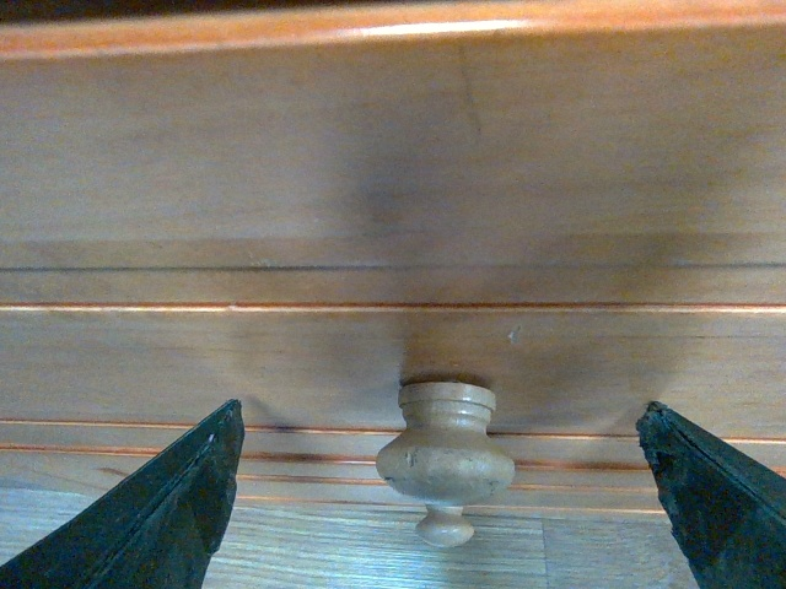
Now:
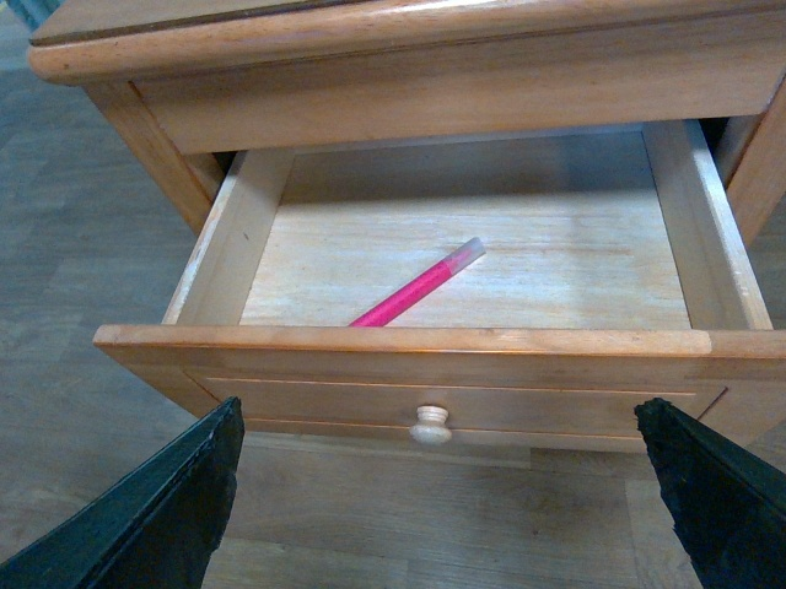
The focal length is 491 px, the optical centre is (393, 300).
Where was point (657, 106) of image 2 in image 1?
out of view
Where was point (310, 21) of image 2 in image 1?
out of view
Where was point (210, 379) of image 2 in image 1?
out of view
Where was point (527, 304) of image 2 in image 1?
out of view
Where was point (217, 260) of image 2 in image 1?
out of view
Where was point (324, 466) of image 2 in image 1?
out of view
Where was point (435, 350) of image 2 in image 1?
out of view
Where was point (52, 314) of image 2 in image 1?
out of view
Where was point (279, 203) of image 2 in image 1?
out of view
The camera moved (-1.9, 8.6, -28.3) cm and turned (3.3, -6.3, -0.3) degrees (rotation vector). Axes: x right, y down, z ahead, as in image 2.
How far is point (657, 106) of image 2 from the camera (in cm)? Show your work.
Match in image 1: out of view, so can't triangulate
Depth ≈ 27.7 cm
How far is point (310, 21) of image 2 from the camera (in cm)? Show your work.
Match in image 1: out of view, so can't triangulate
Depth ≈ 25.0 cm
